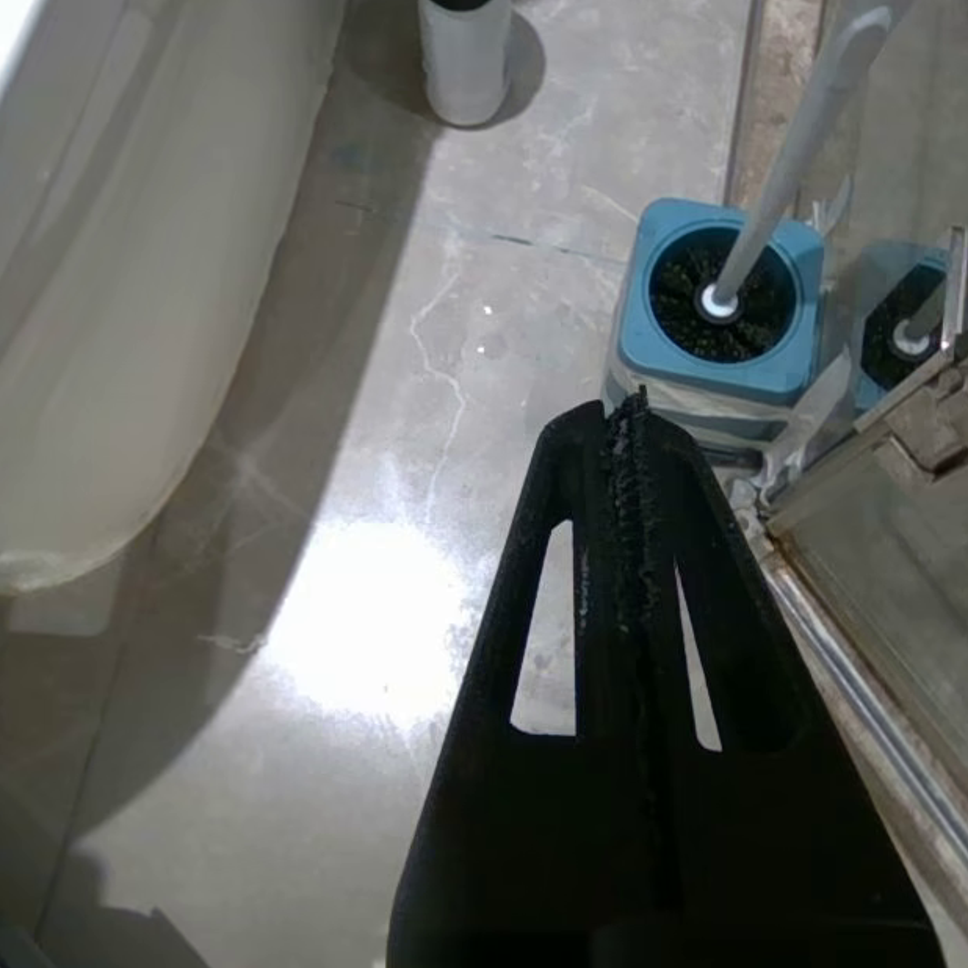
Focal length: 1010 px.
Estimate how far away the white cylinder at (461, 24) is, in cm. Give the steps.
Real size ~ 5.7 cm
Edges: (420, 24), (509, 24)
Size in pixels = 509 - 420 = 89 px
Depth = focal length * real size / size in pixels = 1010 * 5.7 / 89 = 64.7 cm
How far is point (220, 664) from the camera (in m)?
0.647
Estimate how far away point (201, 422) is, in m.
0.670
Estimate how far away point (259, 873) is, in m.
0.617
